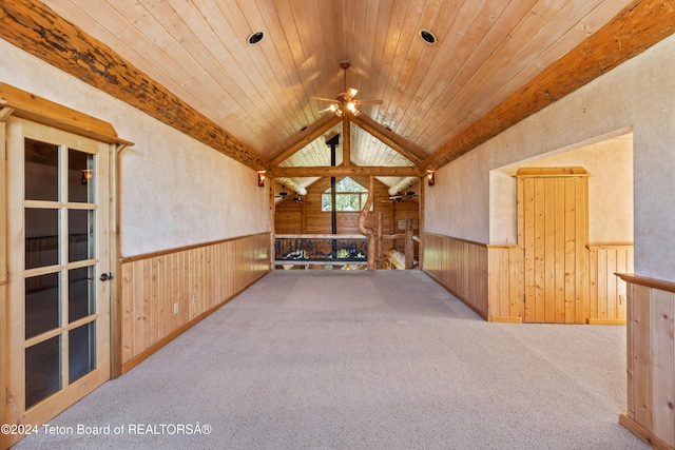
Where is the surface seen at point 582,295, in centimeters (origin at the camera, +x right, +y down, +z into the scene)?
(301, 87, 355)

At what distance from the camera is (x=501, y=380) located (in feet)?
7.64

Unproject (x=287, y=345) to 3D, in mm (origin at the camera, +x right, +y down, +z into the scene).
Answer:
(-518, 1242, 2988)

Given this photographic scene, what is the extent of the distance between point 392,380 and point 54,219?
2.73 m

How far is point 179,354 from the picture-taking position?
9.15 feet

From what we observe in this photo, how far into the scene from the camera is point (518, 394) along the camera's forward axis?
2.15 meters

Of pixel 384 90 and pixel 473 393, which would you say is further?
pixel 384 90

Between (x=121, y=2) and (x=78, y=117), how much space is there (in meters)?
0.83

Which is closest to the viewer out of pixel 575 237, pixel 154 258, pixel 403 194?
pixel 154 258

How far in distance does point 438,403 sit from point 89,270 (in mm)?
2790

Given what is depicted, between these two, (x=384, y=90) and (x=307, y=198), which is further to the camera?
(x=307, y=198)

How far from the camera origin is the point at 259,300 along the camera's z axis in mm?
4625

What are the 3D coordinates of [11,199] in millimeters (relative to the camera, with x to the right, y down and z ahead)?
(-1898, -147, 1682)

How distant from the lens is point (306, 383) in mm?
2307

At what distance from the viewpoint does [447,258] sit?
532cm

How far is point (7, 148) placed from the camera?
165 centimetres

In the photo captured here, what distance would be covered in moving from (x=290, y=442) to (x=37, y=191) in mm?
2232

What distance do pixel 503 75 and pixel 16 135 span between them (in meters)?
3.85

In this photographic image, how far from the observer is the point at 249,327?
11.5ft

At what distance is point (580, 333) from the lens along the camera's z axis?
128 inches

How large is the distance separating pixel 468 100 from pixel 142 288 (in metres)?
4.14

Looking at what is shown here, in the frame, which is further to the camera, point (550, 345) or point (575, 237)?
point (575, 237)

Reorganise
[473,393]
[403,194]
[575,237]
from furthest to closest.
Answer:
[403,194]
[575,237]
[473,393]
